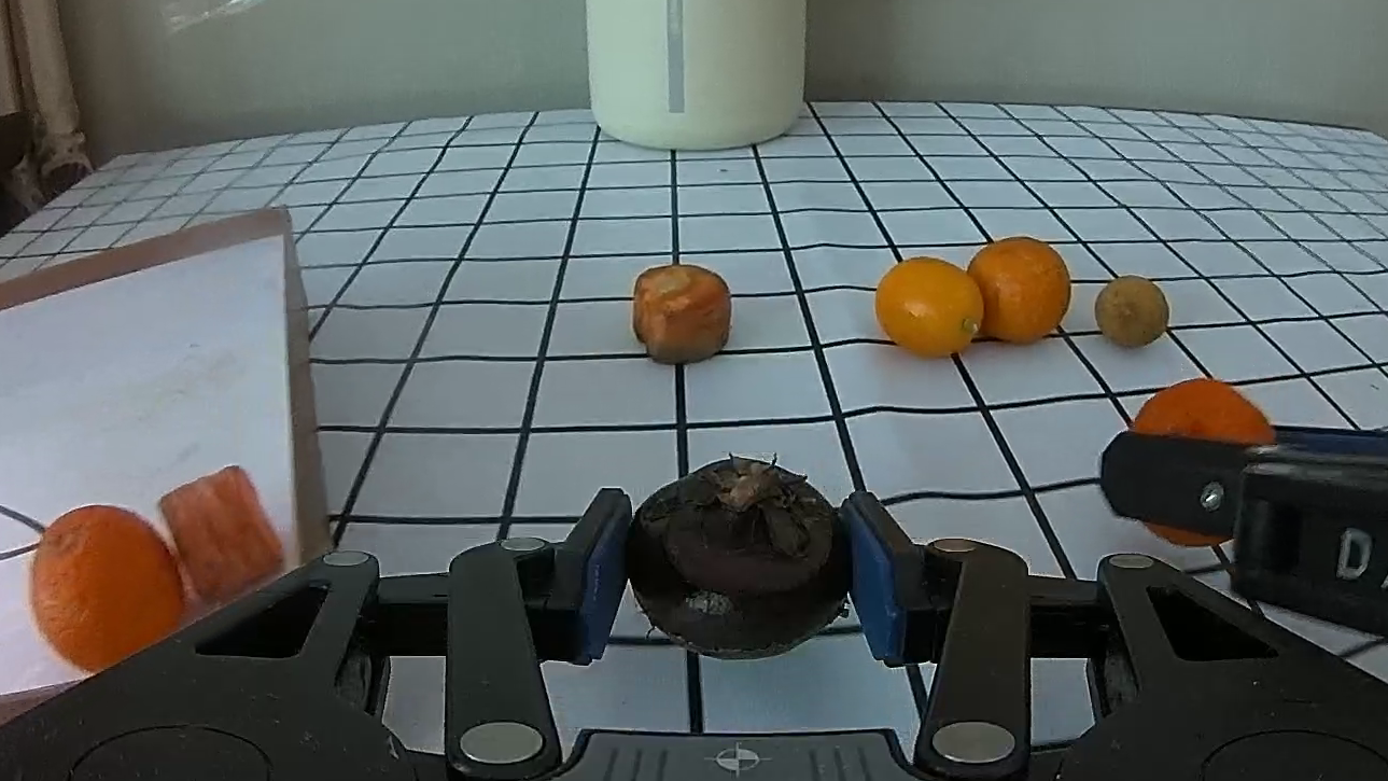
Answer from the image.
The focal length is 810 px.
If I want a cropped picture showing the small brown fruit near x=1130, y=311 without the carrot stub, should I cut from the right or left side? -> left
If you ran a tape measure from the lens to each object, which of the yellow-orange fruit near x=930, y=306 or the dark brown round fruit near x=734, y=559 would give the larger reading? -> the yellow-orange fruit
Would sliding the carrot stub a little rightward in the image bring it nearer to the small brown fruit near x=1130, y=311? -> yes
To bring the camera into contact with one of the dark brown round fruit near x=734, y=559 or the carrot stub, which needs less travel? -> the dark brown round fruit
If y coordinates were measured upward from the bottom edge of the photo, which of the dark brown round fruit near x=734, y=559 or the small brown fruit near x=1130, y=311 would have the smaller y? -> the dark brown round fruit
